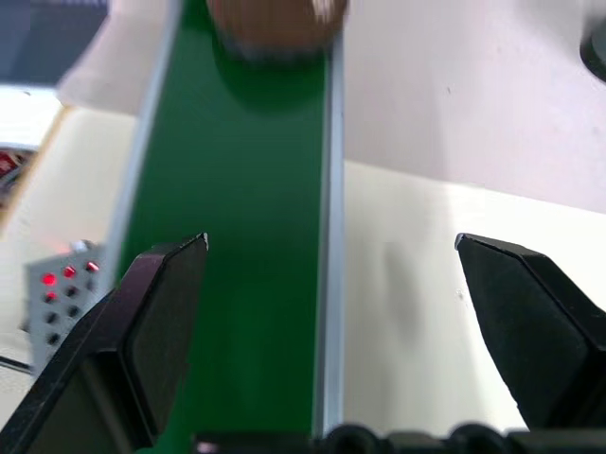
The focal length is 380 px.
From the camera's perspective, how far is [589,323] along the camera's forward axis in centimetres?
6.3

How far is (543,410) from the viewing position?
2.72 inches

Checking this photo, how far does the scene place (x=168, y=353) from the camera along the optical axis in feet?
0.236

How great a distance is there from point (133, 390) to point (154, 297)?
16mm

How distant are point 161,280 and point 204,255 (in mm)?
21

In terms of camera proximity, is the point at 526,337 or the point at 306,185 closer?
the point at 526,337

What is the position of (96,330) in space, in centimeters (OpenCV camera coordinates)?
(-3.4, 1.7, 6.1)

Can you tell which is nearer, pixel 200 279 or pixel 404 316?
pixel 200 279

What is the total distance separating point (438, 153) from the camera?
0.241 metres

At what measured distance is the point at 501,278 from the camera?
0.277ft

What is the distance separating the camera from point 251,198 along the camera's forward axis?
117mm

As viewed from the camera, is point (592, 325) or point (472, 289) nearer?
point (592, 325)

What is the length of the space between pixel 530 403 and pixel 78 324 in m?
0.086

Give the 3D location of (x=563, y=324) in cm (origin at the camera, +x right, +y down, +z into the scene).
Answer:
(4.6, 1.7, 6.5)

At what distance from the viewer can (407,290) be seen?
0.667ft

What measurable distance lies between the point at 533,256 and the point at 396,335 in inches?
4.92

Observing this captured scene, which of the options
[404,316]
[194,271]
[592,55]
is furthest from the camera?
[592,55]

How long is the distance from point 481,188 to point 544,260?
0.171 metres

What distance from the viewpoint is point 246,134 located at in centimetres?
12.8

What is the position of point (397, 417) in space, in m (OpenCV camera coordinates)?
(0.045, 0.091, 0.177)

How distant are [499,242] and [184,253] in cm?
7.6

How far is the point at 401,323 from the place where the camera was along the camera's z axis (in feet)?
0.643

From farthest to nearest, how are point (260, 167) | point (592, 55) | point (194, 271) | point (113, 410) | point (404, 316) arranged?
point (592, 55) → point (404, 316) → point (260, 167) → point (194, 271) → point (113, 410)
